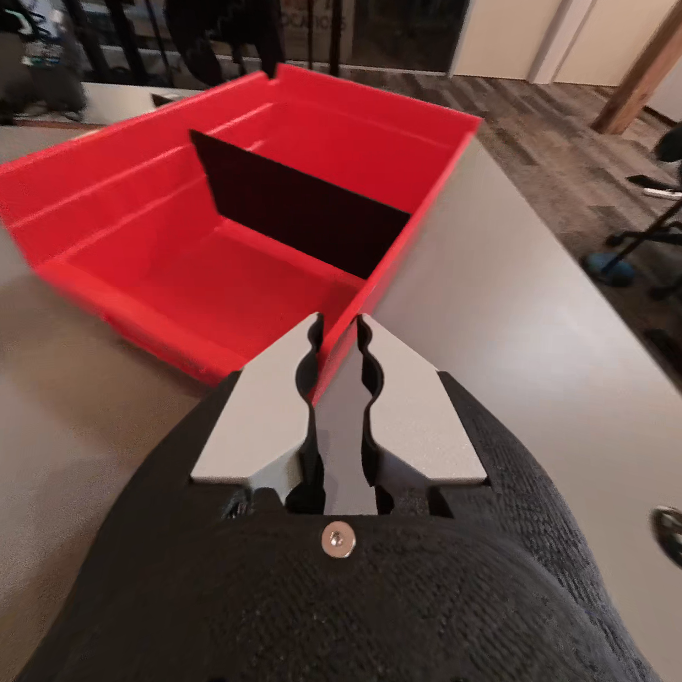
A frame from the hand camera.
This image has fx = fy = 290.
From the viewpoint of this photo, point (530, 409) is 214 mm away.
From the viewpoint of this photo, point (390, 483) is 72 mm away.
Of the two, point (128, 677) and point (268, 52), the farther is point (268, 52).
In camera coordinates, point (35, 182) has a depth of 171 mm.
From the viewpoint of this photo, point (340, 394) is 209 mm away.
